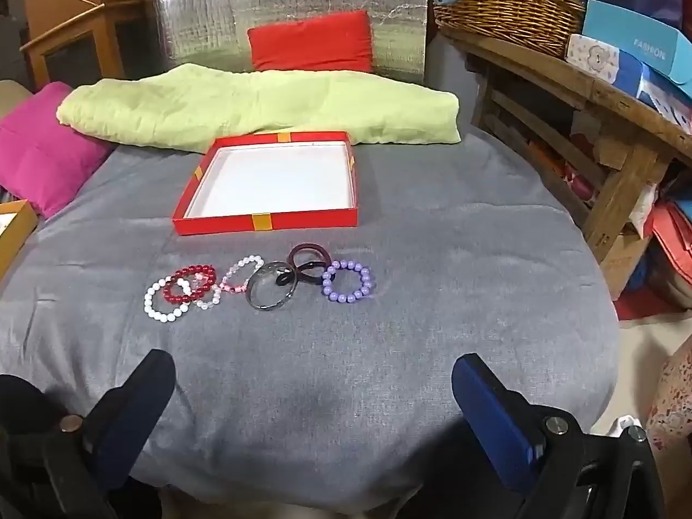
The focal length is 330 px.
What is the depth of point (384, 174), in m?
0.57
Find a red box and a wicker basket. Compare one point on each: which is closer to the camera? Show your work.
Red box: at (270, 219), depth ≈ 45.1 cm
Wicker basket: at (505, 1), depth ≈ 50.8 cm
Comparison: 45.1 < 50.8
Answer: red box
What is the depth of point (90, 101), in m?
0.58
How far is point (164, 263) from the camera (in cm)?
43.0
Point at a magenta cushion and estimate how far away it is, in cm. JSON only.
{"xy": [38, 158], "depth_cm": 55.1}
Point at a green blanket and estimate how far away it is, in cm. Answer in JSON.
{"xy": [186, 107], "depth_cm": 63.1}
